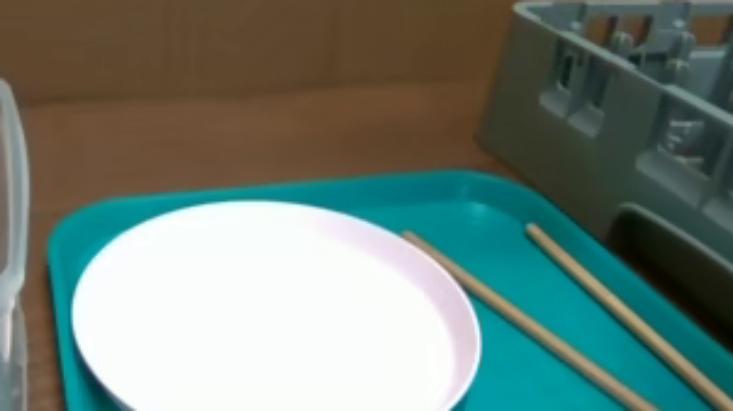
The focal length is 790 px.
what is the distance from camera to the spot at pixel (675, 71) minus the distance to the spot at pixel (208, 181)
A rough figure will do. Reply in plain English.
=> About 15 centimeters further away.
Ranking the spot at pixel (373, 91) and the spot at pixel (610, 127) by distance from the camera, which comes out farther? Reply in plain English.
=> Farther: the spot at pixel (373, 91)
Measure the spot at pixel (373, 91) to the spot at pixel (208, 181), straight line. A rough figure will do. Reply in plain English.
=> 22 centimeters or so.
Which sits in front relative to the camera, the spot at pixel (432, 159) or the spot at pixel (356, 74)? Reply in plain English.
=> The spot at pixel (432, 159) sits closer.
